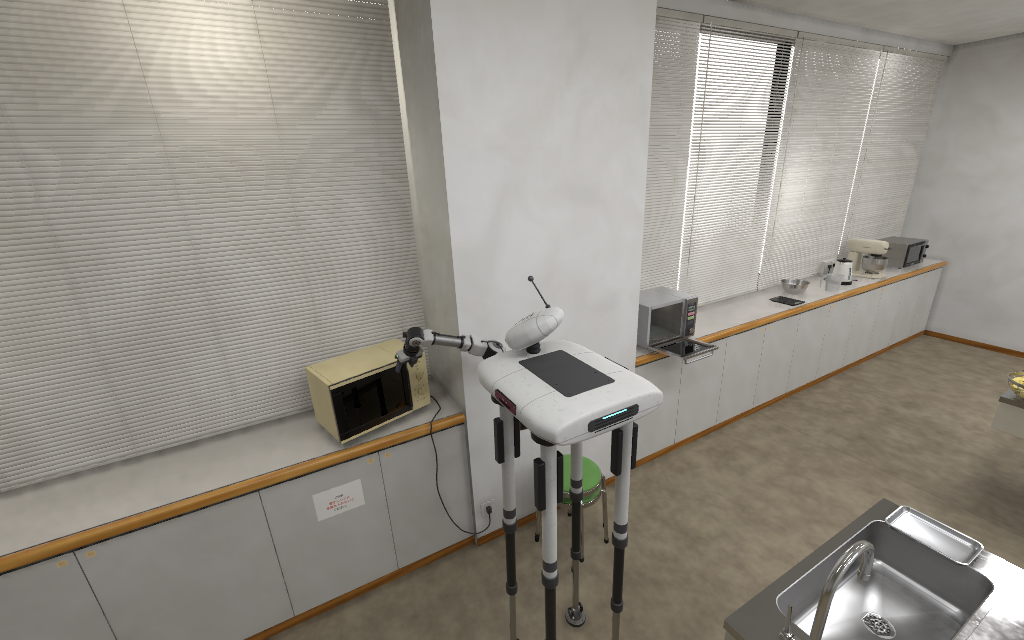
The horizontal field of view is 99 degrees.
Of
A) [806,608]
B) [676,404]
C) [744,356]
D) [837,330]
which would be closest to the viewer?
[806,608]

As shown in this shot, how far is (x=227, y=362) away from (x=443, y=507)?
1.290m

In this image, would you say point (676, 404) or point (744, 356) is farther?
point (744, 356)

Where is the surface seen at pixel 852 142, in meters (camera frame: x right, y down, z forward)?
(3.155, -1.645, 4.046)

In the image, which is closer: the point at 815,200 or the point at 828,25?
the point at 828,25

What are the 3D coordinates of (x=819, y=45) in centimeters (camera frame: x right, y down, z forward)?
(243.1, -217.0, 345.1)

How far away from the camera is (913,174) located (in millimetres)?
4794

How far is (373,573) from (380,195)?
1918 mm

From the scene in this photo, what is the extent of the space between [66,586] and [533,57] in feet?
8.943

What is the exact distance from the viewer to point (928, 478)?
286.0cm

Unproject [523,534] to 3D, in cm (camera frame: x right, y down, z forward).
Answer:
(6.7, 125.9, 256.3)

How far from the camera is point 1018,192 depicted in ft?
13.840

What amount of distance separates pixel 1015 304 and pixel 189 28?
6.909 m

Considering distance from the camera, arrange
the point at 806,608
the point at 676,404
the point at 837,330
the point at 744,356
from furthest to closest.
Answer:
the point at 837,330, the point at 744,356, the point at 676,404, the point at 806,608

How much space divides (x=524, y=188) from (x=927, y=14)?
380.7 cm

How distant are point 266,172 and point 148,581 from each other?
1.727m

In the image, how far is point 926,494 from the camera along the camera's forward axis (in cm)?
272.9

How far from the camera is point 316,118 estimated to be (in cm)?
194.4

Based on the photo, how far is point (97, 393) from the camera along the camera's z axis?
6.015 ft

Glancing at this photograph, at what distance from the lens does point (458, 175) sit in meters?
1.852

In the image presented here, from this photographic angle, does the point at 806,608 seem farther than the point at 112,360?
No

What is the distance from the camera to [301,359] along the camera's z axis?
219.5 cm

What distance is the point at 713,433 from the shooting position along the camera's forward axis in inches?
134.66
